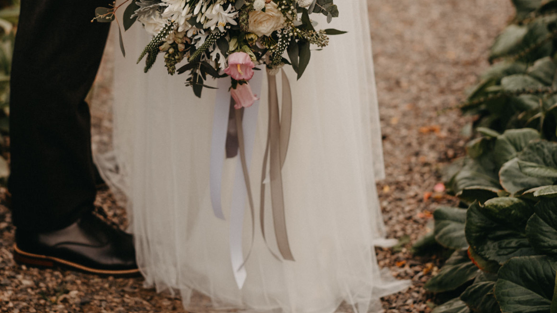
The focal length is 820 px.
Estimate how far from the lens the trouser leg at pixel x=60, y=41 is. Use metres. 1.740 m.
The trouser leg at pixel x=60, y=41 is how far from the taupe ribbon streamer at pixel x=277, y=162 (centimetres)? 52.7 cm.
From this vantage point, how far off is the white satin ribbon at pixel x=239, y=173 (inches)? 69.2 in.
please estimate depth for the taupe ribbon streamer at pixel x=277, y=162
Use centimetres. 173.5 cm.
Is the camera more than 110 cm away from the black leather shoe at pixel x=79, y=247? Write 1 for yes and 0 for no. 1
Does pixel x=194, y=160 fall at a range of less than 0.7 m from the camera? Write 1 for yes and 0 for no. 0
